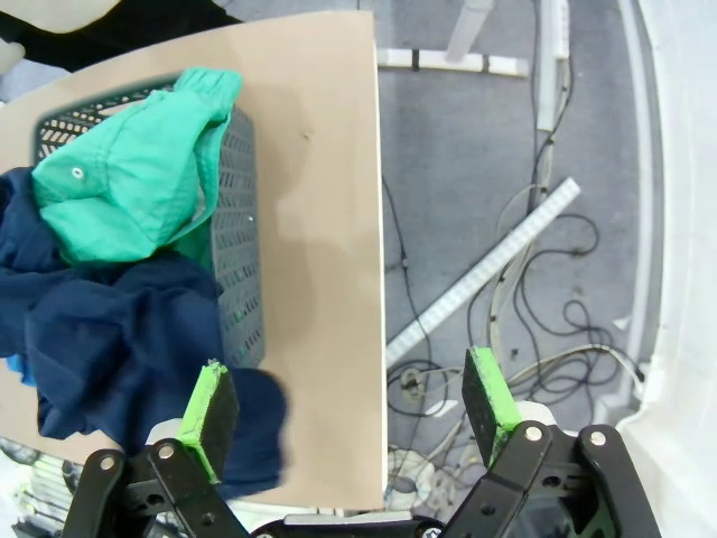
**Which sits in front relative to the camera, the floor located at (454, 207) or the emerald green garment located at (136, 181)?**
the emerald green garment

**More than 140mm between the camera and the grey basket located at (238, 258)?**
yes

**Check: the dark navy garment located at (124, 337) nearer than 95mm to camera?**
no

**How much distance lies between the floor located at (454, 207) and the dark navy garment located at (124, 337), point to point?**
roughly 1174mm

